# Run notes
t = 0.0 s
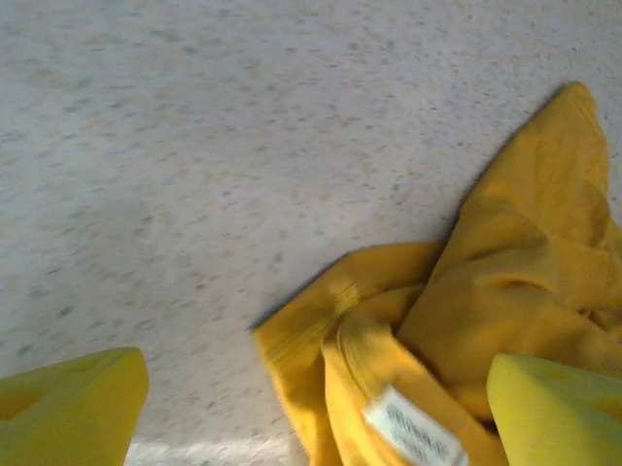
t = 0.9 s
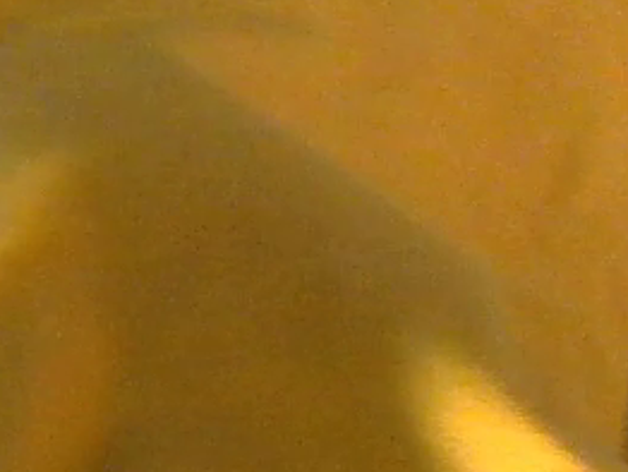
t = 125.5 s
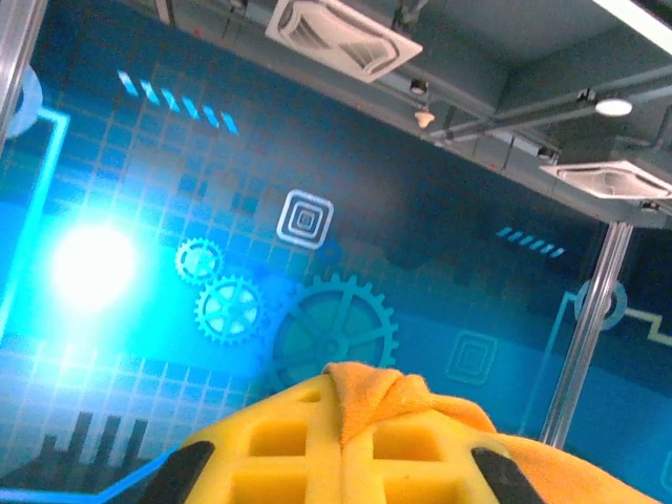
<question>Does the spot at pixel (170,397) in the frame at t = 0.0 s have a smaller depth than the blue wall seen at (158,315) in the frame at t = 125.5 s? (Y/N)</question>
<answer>Y</answer>
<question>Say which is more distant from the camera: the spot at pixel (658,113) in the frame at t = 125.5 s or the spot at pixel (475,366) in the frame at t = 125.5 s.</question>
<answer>the spot at pixel (658,113) in the frame at t = 125.5 s</answer>
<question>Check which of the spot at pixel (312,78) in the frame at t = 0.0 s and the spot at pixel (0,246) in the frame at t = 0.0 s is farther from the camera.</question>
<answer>the spot at pixel (312,78) in the frame at t = 0.0 s</answer>
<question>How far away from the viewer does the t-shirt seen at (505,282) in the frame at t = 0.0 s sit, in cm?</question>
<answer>19.2 cm</answer>
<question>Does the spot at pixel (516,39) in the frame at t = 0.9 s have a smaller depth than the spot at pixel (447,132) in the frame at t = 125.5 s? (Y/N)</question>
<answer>Y</answer>
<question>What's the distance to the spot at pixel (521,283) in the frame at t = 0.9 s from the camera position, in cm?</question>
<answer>18.1 cm</answer>
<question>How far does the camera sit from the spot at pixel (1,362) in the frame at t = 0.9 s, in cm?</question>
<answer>10.2 cm</answer>
